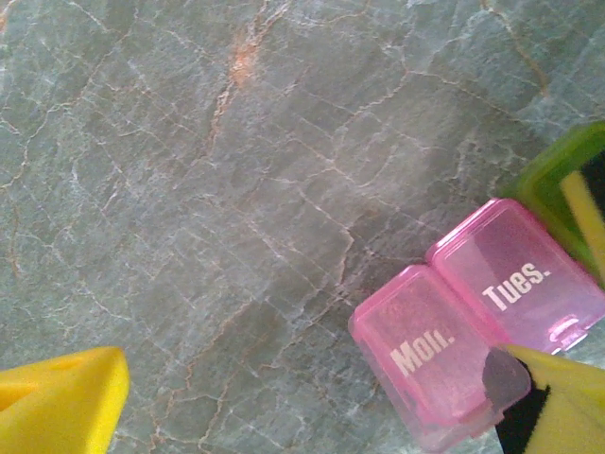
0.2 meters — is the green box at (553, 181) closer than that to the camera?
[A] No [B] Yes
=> [B]
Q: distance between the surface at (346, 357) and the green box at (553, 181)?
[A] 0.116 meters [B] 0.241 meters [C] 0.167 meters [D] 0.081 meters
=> [D]
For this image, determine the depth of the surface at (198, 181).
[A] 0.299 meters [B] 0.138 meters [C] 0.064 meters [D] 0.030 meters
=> [B]
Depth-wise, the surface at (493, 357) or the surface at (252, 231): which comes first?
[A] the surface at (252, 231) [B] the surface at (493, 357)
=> [B]
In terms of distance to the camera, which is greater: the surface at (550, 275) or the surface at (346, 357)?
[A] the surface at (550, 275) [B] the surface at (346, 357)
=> [B]
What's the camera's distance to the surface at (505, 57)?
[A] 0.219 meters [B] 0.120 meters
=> [B]
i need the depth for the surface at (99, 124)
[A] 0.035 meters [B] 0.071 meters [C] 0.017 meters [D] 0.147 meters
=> [D]
